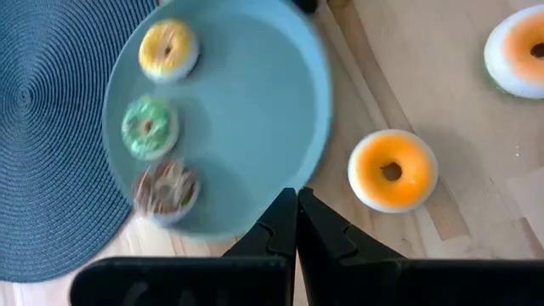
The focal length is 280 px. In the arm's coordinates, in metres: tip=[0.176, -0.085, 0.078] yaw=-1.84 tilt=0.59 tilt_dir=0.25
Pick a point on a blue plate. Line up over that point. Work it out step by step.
Blue plate: pixel (250, 99)
Where the gripper would land: (328, 201)
Gap right in the image ≈ -0.055 m
Gap up in the image ≈ 0.077 m
Image right, in the arm's axes = (cos(yaw), sin(yaw)) = (cos(-1.84), sin(-1.84)) = (-0.266, -0.964)
Image up, in the arm's axes = (-sin(yaw), cos(yaw)) = (0.964, -0.266)
Move = gap right * image right + gap up * image up = -0.055 * (-0.266, -0.964) + 0.077 * (0.964, -0.266) = (0.089, 0.033) m
Goal = tip + move = (0.176, -0.085) + (0.089, 0.033) = (0.265, -0.052) m
Distance to move = sqrt(0.089^2 + 0.033^2) = 0.095 m
Lined up before moving (within 0.02 m)? 0.095 >= 0.02, so no
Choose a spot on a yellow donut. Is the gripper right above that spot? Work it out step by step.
Yellow donut: pixel (392, 150)
Where the gripper would land: (328, 201)
Gap right in the image ≈ 0.041 m
Gap up in the image ≈ 0.030 m
Image right, in the arm's axes = (cos(yaw), sin(yaw)) = (cos(-1.84), sin(-1.84)) = (-0.266, -0.964)
Image up, in the arm's axes = (-sin(yaw), cos(yaw)) = (0.964, -0.266)
Move = gap right * image right + gap up * image up = 0.041 * (-0.266, -0.964) + 0.030 * (0.964, -0.266) = (0.018, -0.048) m
Goal = tip + move = (0.176, -0.085) + (0.018, -0.048) = (0.194, -0.133) m
Distance to move = sqrt(0.018^2 + (-0.048)^2) = 0.051 m
Lined up (within 0.02 m)? 0.051 >= 0.02, so no
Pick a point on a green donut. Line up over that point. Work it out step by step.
Green donut: pixel (150, 121)
Where the gripper would land: (328, 201)
Gap right in the image ≈ -0.134 m
Gap up in the image ≈ 0.062 m
Image right, in the arm's axes = (cos(yaw), sin(yaw)) = (cos(-1.84), sin(-1.84)) = (-0.266, -0.964)
Image up, in the arm's axes = (-sin(yaw), cos(yaw)) = (0.964, -0.266)
Move = gap right * image right + gap up * image up = -0.134 * (-0.266, -0.964) + 0.062 * (0.964, -0.266) = (0.095, 0.113) m
Goal = tip + move = (0.176, -0.085) + (0.095, 0.113) = (0.271, 0.028) m
Distance to move = sqrt(0.095^2 + 0.113^2) = 0.148 m
Lined up before moving (within 0.02 m)? 0.148 >= 0.02, so no
